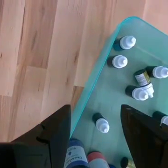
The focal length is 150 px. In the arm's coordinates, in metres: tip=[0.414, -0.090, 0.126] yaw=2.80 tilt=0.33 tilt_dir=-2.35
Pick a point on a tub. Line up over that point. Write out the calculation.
Tub: pixel (94, 93)
Where the gripper would land: (78, 91)
Offset right in the image ≈ 0.028 m
Offset up in the image ≈ -0.004 m
Image right, in the arm's axes = (cos(yaw), sin(yaw)) = (cos(2.80), sin(2.80)) = (-0.942, 0.335)
Image up, in the arm's axes = (-sin(yaw), cos(yaw)) = (-0.335, -0.942)
Move = offset right × image right + offset up × image up = 0.028 × (-0.942, 0.335) + (-0.004) × (-0.335, -0.942) = (-0.025, 0.013) m
Target = tip + move = (0.414, -0.090) + (-0.025, 0.013) = (0.389, -0.077) m
Distance to move = √((-0.025)² + 0.013²) = 0.028 m
Already lined up (within 0.02 m)? 0.028 ≥ 0.02, so no
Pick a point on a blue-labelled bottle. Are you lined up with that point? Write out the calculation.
Blue-labelled bottle: pixel (74, 156)
Where the gripper would land: (78, 91)
Offset right in the image ≈ -0.010 m
Offset up in the image ≈ -0.083 m
Image right, in the arm's axes = (cos(yaw), sin(yaw)) = (cos(2.80), sin(2.80)) = (-0.942, 0.335)
Image up, in the arm's axes = (-sin(yaw), cos(yaw)) = (-0.335, -0.942)
Move = offset right × image right + offset up × image up = -0.010 × (-0.942, 0.335) + (-0.083) × (-0.335, -0.942) = (0.037, 0.075) m
Target = tip + move = (0.414, -0.090) + (0.037, 0.075) = (0.451, -0.015) m
Distance to move = √(0.037² + 0.075²) = 0.084 m
Lined up (within 0.02 m)? 0.084 ≥ 0.02, so no
